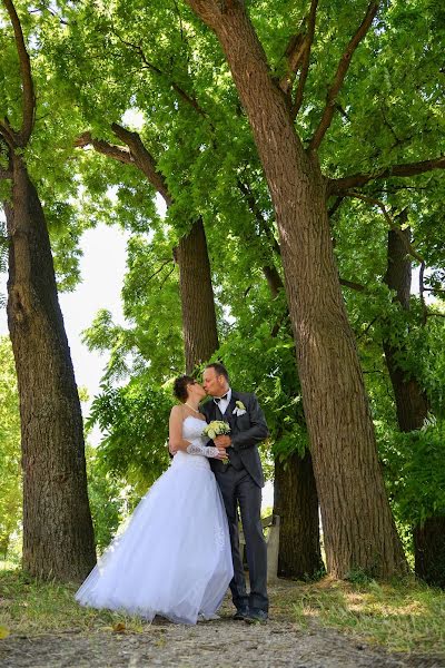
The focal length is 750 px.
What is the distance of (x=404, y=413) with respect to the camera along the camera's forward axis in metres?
13.0

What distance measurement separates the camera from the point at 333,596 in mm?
6918

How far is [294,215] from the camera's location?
8.99m

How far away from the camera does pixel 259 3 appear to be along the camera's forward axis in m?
13.6

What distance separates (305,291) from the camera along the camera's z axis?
8719 mm

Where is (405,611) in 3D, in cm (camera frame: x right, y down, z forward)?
(146, 222, 599)

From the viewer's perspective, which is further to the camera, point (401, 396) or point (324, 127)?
point (401, 396)

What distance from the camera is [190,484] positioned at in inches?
261

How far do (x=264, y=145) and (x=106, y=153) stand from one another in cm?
717

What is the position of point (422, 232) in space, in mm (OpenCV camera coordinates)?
(3529, -1799, 13250)

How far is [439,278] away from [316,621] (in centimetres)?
923

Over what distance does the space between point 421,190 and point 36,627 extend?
363 inches

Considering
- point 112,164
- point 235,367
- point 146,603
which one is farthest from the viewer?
point 112,164

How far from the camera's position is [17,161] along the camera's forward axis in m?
10.5

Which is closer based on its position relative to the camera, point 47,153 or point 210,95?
point 47,153

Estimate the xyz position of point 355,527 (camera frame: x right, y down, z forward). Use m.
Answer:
(1.39, 2.02, 7.86)

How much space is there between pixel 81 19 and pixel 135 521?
9.50m

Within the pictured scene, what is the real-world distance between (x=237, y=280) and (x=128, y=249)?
5895mm

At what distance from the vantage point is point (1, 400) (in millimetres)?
30141

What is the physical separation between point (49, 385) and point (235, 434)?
3628 millimetres

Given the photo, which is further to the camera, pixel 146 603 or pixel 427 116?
pixel 427 116

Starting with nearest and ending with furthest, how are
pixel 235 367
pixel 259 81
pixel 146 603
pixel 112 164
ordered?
1. pixel 146 603
2. pixel 259 81
3. pixel 235 367
4. pixel 112 164

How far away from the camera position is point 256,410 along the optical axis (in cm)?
660
